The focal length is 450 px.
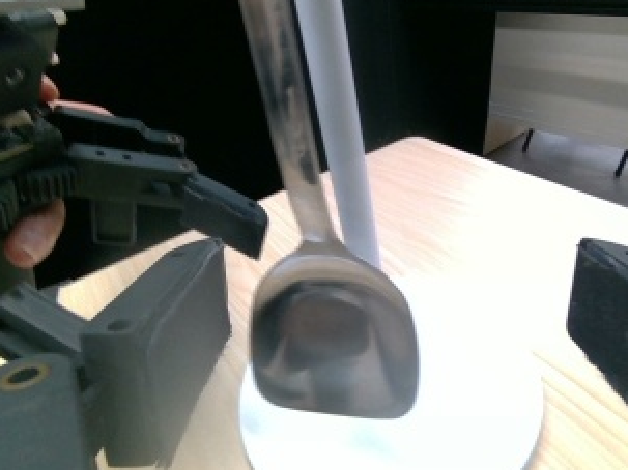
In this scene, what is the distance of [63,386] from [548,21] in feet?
5.797

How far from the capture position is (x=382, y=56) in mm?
1110

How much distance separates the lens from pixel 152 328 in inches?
2.76

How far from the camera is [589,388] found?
28.6cm

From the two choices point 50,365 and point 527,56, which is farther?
point 527,56

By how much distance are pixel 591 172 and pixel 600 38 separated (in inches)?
21.24

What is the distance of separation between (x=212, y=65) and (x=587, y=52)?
3.869 ft

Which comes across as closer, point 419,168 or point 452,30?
point 419,168

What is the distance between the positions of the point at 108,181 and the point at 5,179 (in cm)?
3.5

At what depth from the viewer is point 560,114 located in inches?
60.64

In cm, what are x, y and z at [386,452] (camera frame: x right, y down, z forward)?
(4.4, 13.2, 27.0)

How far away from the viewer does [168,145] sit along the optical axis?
8.55 inches

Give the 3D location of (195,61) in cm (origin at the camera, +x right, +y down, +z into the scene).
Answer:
(-28.6, -42.6, 113.1)

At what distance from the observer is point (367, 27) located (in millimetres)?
1062

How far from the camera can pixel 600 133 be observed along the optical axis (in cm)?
145.9

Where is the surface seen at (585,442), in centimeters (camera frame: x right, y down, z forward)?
(16.5, 12.6, 25.7)

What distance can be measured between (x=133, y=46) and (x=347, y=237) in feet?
3.284

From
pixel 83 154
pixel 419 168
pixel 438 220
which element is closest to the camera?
pixel 83 154

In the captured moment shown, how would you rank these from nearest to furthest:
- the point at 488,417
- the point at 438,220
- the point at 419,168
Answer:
the point at 488,417
the point at 438,220
the point at 419,168

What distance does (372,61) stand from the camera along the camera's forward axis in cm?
110.1

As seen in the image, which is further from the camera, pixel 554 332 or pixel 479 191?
pixel 479 191

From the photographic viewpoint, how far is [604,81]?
1378 mm

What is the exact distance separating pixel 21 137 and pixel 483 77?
131.7 centimetres
